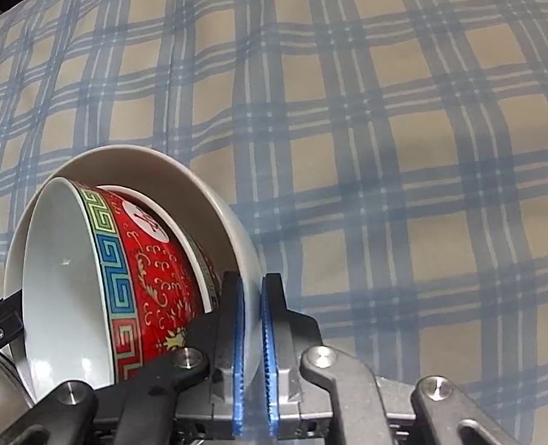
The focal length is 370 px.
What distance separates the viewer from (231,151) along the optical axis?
182 millimetres

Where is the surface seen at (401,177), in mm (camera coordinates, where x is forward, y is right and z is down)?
(164, 59, -20)

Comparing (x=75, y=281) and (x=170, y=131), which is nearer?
(x=75, y=281)

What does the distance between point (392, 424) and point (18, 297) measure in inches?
6.69

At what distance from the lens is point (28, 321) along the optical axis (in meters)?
0.14

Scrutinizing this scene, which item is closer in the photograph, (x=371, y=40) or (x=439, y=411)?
(x=439, y=411)

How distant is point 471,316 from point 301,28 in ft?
0.57

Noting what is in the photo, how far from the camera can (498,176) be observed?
5.95 inches

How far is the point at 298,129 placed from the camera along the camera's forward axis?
0.18 m

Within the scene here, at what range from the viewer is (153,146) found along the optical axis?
19.8cm

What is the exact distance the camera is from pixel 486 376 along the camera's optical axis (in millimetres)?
137

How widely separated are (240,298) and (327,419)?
0.05 metres

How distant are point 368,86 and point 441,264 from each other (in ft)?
0.31

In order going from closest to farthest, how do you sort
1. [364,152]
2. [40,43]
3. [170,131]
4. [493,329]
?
1. [493,329]
2. [364,152]
3. [170,131]
4. [40,43]

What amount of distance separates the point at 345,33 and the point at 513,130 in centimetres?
10.6

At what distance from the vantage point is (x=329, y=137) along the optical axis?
0.18 m

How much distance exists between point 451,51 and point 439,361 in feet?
0.51

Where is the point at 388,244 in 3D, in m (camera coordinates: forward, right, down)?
(0.160, 0.051, 0.010)

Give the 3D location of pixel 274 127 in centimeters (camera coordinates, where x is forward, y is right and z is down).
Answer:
(18.2, 0.0, -4.7)

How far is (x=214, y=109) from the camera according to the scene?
191mm

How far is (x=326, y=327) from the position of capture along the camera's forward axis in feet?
0.52

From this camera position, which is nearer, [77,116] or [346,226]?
[346,226]

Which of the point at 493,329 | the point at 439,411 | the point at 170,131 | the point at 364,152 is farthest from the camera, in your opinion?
the point at 170,131
